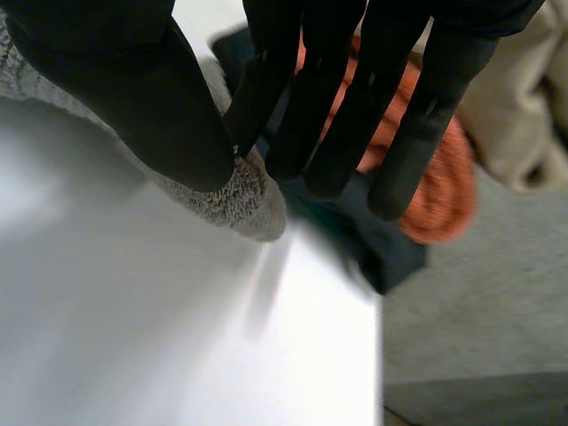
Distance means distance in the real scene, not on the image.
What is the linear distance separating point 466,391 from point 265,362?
3.763 ft

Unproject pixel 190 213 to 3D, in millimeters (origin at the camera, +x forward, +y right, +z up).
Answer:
(207, -53, -2)

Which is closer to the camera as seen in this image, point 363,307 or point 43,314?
point 43,314

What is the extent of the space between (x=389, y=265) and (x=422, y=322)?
0.80 meters

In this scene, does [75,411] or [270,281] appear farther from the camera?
[270,281]

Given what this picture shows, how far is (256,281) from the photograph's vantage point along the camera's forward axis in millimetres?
216

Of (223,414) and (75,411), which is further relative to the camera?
(223,414)

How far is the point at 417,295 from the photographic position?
89.6 centimetres

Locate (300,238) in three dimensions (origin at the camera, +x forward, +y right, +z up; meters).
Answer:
(0.267, 0.015, -0.021)

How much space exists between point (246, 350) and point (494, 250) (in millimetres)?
768

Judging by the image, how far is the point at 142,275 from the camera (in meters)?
0.17

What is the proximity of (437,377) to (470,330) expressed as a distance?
0.776ft

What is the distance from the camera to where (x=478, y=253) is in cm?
78.7

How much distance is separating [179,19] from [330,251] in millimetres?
257

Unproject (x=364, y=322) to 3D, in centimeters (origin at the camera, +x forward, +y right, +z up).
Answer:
(27.1, 6.5, -8.7)

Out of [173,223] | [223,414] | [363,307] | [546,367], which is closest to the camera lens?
[223,414]

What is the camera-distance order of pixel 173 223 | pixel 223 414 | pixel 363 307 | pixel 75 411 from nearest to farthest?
pixel 75 411 < pixel 223 414 < pixel 173 223 < pixel 363 307

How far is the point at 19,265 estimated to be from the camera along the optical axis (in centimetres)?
13.4

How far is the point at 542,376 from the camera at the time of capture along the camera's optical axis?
3.116 feet

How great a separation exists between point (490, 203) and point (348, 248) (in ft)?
1.86

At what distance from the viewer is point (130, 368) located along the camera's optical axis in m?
0.14

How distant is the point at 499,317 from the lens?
872 millimetres

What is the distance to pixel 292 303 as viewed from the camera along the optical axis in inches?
9.00
